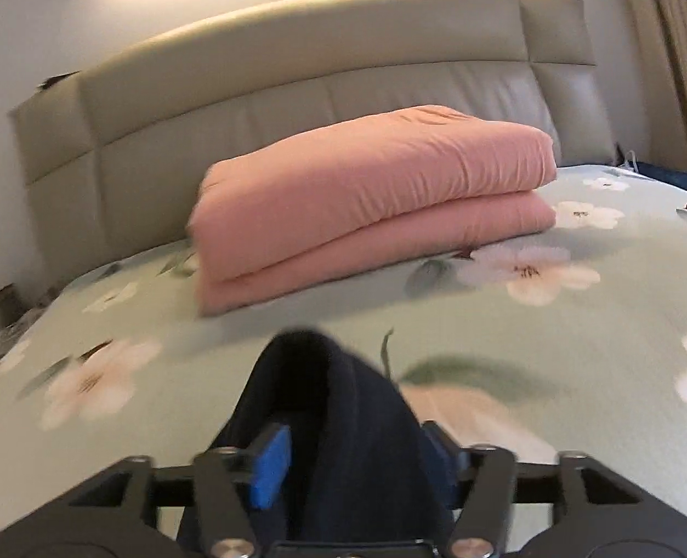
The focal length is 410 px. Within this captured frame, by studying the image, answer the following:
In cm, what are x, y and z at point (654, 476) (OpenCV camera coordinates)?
(21.2, 12.5, 19.3)

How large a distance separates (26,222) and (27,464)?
1.281 m

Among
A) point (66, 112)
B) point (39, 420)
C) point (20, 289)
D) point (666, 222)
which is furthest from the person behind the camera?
point (20, 289)

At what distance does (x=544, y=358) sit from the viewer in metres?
0.343

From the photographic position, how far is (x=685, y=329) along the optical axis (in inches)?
12.70

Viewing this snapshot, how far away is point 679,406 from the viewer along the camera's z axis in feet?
0.780

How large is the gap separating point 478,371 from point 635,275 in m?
0.302

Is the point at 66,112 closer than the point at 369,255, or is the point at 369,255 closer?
the point at 369,255

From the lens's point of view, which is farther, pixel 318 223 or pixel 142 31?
pixel 142 31

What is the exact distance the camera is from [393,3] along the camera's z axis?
98.7 centimetres

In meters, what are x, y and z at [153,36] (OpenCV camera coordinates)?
(-0.564, -0.747, 0.976)

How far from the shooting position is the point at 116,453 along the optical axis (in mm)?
331

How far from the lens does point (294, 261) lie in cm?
59.0

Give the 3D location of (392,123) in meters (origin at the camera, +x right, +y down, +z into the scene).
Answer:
(0.095, -0.311, 0.767)

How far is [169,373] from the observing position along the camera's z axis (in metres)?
0.456

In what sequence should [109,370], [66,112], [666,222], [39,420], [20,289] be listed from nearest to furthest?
1. [39,420]
2. [109,370]
3. [666,222]
4. [66,112]
5. [20,289]

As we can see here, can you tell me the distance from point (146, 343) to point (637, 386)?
60.8 centimetres

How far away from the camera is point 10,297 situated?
1151 millimetres

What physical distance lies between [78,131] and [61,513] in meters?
1.271

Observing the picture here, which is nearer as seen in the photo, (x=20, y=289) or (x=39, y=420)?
(x=39, y=420)

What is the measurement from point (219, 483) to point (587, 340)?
0.385 m

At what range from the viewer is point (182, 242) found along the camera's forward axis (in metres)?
1.041

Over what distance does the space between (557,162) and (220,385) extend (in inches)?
46.97
